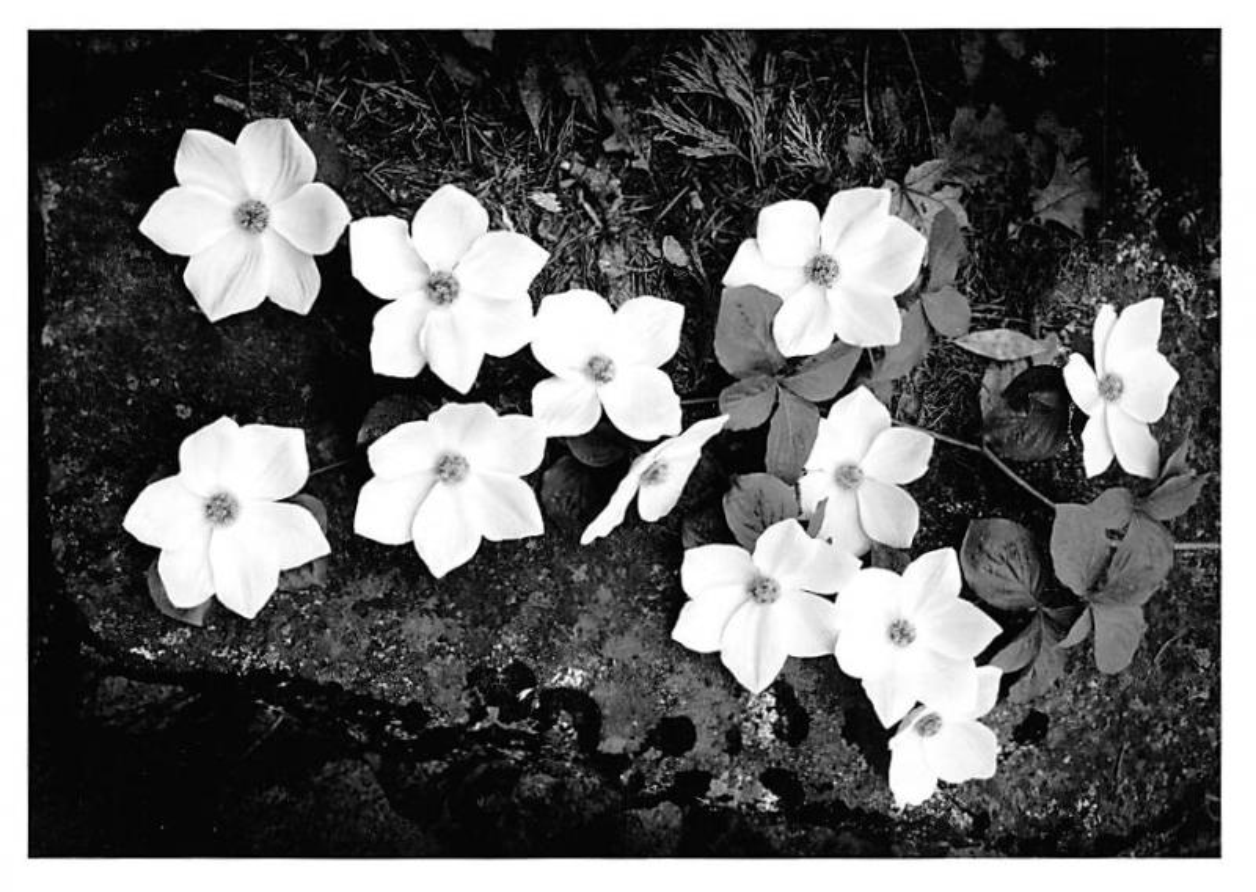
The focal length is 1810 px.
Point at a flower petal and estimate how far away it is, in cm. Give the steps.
Pixel: (244, 566)
Edge pixels: (240, 512), (247, 617)
Size in the image = √((247 - 240)² + (617 - 512)²) = 105 px
Real size ≈ 6.5 cm
Distance from the camera = focal length × real size / size in the image = 1810 × 6.5 / 105 = 112.0 cm
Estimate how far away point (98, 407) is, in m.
1.14
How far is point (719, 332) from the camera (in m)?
1.11
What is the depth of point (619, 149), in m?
1.15
